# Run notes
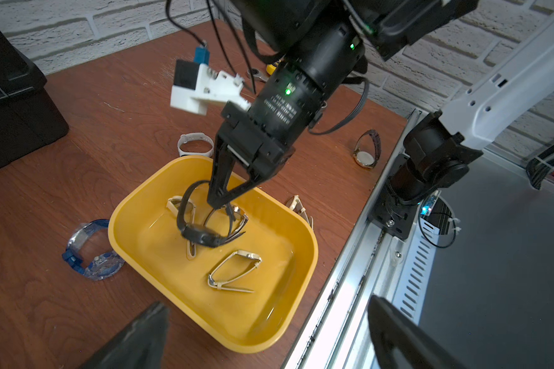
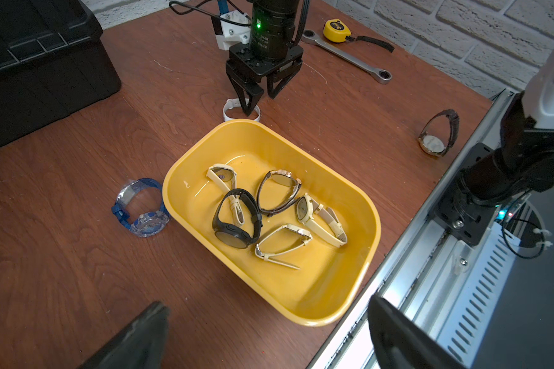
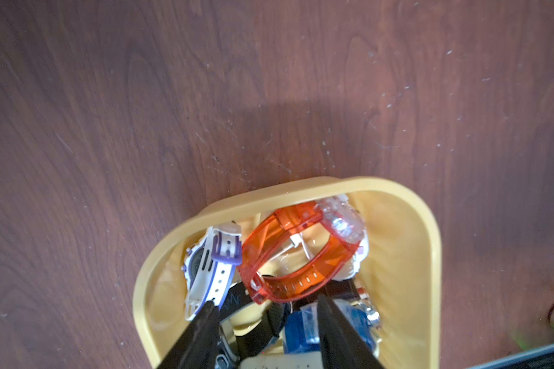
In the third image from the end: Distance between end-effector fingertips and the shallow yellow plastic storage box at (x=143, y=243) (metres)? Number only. 0.273
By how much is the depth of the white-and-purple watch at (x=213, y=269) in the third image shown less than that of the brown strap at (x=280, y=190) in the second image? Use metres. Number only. 0.197
